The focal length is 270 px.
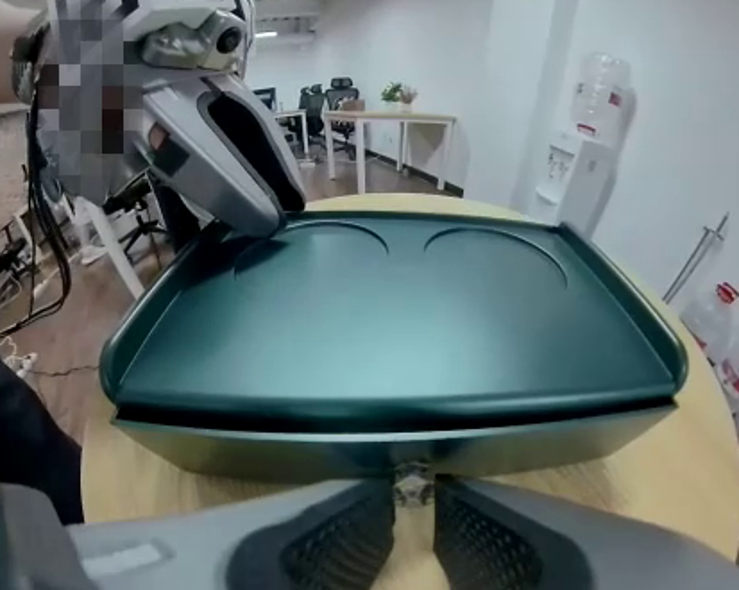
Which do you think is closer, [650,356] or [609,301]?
[650,356]

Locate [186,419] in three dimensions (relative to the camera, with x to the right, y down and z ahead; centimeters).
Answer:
(-7.8, 4.8, 9.6)

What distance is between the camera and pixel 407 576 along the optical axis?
0.081 metres

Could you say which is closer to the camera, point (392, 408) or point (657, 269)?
point (392, 408)

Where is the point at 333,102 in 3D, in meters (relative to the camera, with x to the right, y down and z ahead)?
(-0.588, -2.810, 3.665)

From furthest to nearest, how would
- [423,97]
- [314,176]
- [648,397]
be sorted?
[314,176]
[423,97]
[648,397]

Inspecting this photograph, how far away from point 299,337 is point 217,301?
48 millimetres

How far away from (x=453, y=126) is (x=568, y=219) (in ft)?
4.852

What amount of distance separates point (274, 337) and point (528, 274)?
0.132 m

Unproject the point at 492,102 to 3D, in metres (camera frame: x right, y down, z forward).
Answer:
(0.762, -1.327, 1.539)

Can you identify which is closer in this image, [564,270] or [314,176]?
[564,270]

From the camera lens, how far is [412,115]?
203.5 cm

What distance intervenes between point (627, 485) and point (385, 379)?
0.168 metres

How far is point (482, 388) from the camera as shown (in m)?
0.092

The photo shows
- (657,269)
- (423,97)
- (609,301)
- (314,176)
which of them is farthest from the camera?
(314,176)

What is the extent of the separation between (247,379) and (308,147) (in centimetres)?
511.7

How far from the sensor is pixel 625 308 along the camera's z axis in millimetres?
110

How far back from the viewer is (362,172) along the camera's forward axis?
229.5 cm

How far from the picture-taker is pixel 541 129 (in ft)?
4.425

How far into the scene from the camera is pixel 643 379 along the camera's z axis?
0.080m

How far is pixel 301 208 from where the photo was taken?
7.17 inches

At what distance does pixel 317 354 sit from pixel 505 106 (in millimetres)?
2041

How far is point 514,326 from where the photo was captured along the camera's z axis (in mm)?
99
